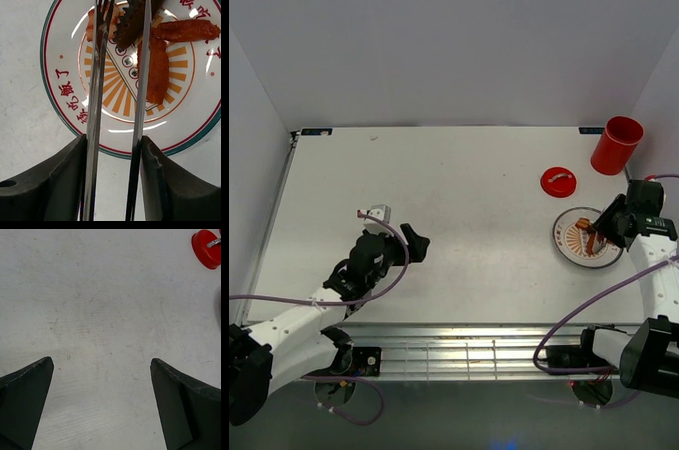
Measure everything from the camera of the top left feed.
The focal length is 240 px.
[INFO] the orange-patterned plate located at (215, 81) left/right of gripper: right
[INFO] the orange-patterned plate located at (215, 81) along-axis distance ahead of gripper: 0.086 m
